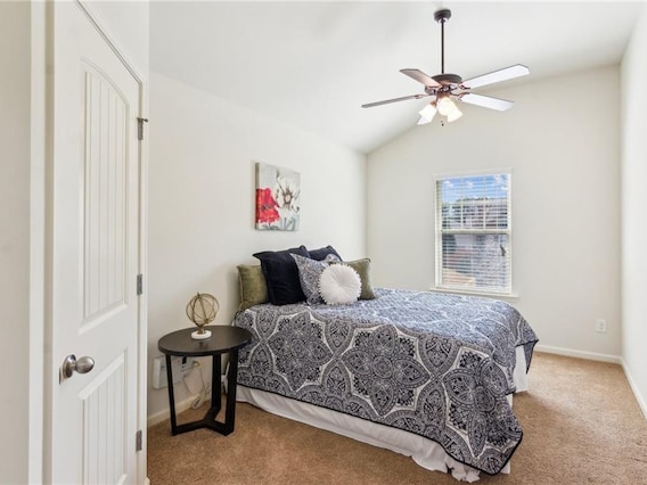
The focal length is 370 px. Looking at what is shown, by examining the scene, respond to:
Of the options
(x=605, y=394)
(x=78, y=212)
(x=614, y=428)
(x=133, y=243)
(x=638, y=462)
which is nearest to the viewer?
(x=78, y=212)

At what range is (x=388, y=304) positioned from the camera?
2.86m

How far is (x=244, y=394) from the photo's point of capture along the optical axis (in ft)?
8.93

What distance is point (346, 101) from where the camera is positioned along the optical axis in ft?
11.9

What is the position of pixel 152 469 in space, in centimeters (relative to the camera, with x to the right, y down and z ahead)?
(-90, 120, 194)

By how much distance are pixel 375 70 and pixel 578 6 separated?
61.8 inches

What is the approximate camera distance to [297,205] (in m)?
3.75

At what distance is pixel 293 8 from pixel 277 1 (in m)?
0.12

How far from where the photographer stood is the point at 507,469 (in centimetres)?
189

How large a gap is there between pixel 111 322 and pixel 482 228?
3955mm

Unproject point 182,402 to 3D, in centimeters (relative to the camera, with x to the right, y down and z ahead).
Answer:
(-100, 114, 262)

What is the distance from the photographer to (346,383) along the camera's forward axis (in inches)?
89.7

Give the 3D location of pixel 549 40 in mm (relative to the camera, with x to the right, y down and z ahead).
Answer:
(1974, -1764, 3148)

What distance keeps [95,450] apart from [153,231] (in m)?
1.45

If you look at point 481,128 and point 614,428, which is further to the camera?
point 481,128

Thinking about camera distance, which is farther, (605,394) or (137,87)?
(605,394)

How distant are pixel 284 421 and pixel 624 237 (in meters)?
3.40

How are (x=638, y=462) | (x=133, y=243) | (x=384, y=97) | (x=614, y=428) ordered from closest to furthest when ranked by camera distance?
(x=133, y=243), (x=638, y=462), (x=614, y=428), (x=384, y=97)

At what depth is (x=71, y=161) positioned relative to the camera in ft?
3.58

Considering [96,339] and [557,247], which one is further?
[557,247]

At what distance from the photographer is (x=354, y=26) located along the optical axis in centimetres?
266

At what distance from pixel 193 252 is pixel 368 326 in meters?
1.39

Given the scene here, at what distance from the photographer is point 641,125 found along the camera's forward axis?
8.68ft
